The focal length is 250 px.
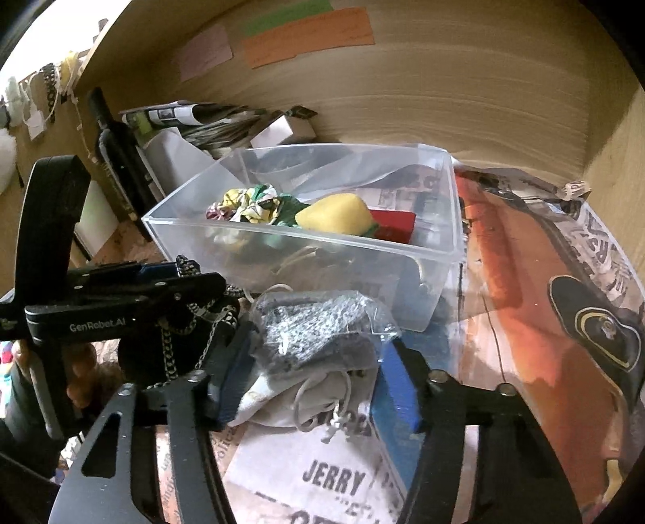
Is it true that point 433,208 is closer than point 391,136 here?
Yes

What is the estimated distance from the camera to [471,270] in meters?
0.18

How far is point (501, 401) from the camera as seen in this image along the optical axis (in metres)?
0.06

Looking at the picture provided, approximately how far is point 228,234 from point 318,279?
65mm

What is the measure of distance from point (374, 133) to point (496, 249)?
23.8 cm

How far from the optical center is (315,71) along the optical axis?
28.0 centimetres

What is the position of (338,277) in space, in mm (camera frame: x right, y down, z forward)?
(13, 6, 144)

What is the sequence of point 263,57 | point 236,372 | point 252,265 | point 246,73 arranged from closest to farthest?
point 236,372 → point 252,265 → point 263,57 → point 246,73

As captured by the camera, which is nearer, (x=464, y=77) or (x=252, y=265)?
(x=252, y=265)

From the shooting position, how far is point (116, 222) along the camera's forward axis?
0.34 m

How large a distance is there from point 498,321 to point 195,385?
0.605ft

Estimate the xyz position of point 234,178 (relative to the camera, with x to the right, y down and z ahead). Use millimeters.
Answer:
(-105, -112, 292)

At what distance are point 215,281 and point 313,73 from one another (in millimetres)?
326

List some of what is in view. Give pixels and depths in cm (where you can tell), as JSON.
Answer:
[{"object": "yellow sponge", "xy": [332, 212], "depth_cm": 15.2}, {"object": "wooden alcove back wall", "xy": [403, 93], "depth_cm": 25.9}, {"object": "crumpled floral cloth", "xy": [250, 205], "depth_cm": 21.7}, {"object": "clear plastic bin", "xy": [439, 258]}, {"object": "dark bottle", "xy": [117, 153], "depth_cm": 25.3}, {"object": "clear bag", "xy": [315, 330]}]

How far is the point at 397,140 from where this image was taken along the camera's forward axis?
0.31 metres

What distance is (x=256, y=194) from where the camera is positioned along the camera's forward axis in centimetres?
22.2

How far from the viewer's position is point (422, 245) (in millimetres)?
213

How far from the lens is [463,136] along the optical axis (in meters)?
0.26
